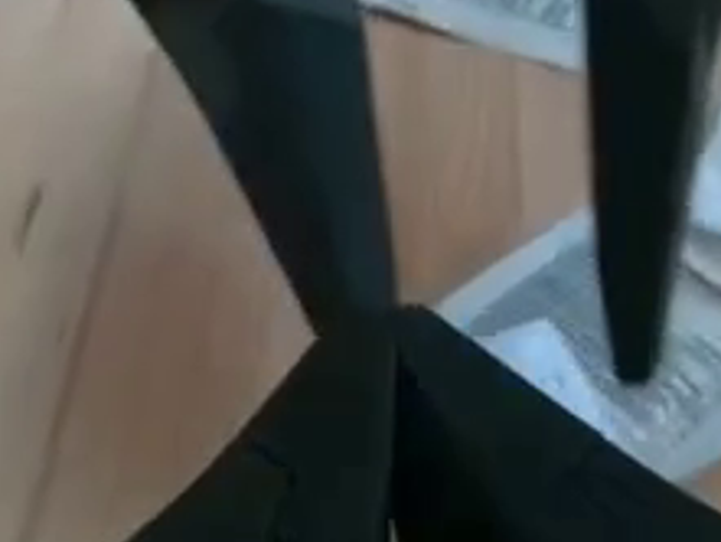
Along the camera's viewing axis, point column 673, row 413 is 17.3 cm out.
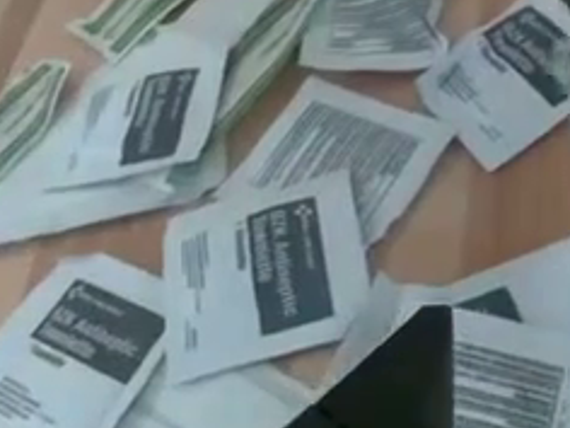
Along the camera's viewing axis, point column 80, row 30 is 30.5 cm out.
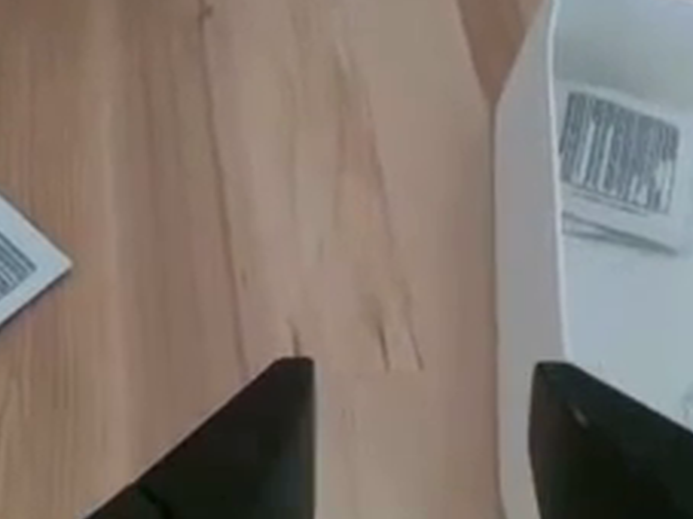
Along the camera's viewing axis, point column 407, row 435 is 28.7 cm out.
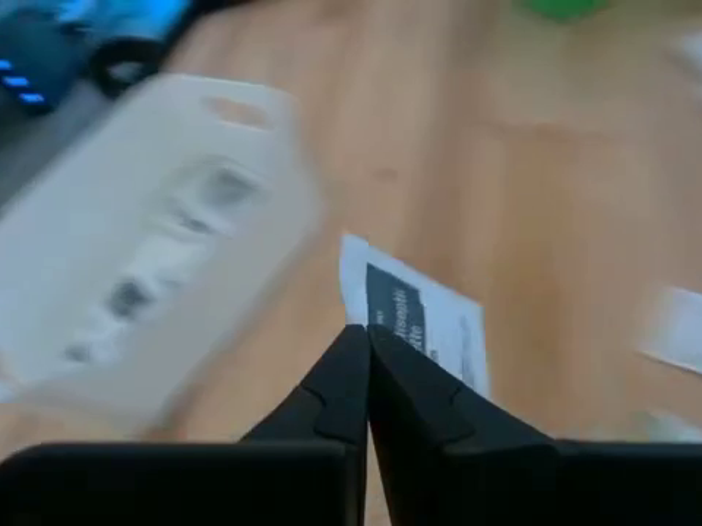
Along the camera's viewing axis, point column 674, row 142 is 24.4 cm out.
